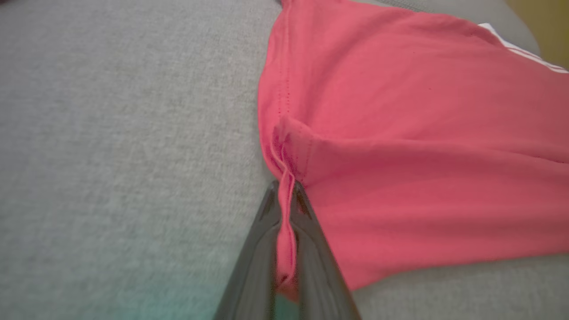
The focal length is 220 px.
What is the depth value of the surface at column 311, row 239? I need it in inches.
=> 2.8 inches
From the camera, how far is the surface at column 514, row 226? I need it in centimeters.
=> 11.4 centimeters
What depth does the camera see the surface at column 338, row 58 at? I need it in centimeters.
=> 15.4 centimeters
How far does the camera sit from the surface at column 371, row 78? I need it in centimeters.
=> 15.1 centimeters
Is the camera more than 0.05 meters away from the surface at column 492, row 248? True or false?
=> True
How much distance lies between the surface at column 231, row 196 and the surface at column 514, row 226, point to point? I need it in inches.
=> 6.0 inches
